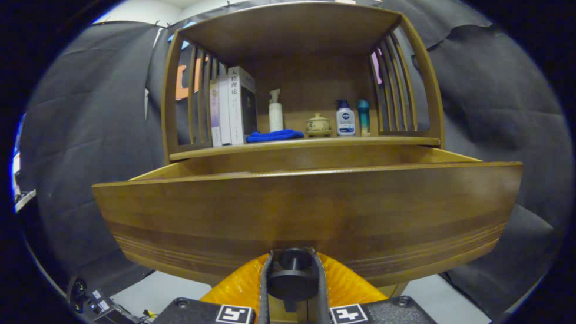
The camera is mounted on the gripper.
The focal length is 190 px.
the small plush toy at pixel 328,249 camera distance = Not found.
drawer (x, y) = 303,214
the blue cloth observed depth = 52.6 cm.
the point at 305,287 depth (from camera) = 8.9 cm.
